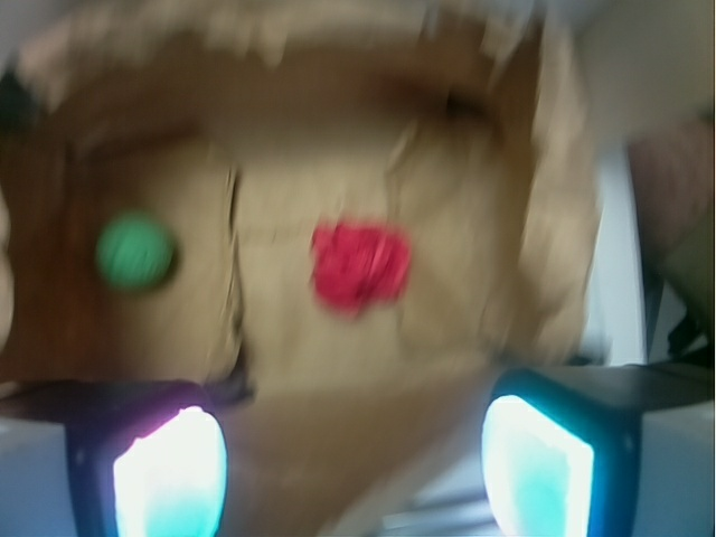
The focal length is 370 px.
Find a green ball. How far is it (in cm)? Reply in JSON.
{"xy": [134, 253], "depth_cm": 20.5}
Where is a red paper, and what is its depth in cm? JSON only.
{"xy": [360, 266], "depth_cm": 20.6}
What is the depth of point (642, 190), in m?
0.37
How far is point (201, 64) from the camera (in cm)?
18.8
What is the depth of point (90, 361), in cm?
22.5
